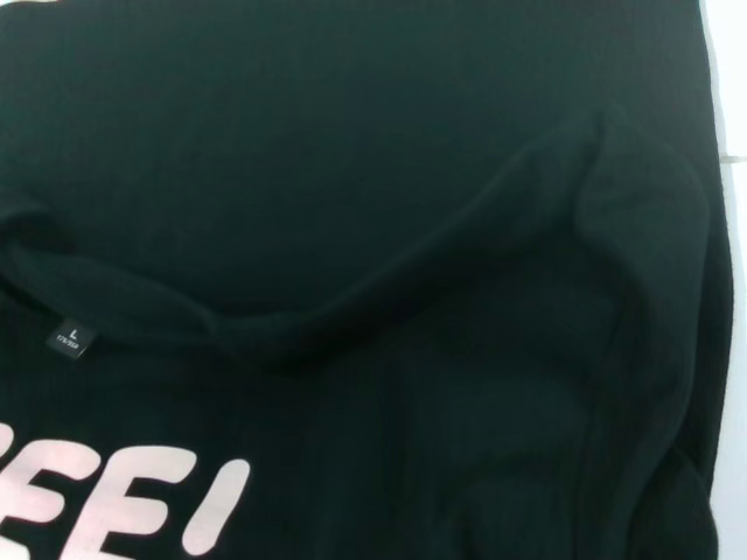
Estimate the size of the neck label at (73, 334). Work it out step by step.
Real size ≈ 1.4 cm
Endpoints: (61, 353), (81, 324)
Apparent size = √((81 − 61)² + (353 − 324)²) = 35 px
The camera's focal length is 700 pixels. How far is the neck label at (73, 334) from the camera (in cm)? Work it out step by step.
Depth = focal length × real size / apparent size = 700 × 1.4 / 35 = 28.0 cm
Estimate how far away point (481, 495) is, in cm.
21.7
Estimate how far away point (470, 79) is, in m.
0.340
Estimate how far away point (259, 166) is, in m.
0.345
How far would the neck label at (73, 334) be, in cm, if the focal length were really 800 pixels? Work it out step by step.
Depth = focal length × real size / apparent size = 800 × 1.4 / 35 = 32.0 cm
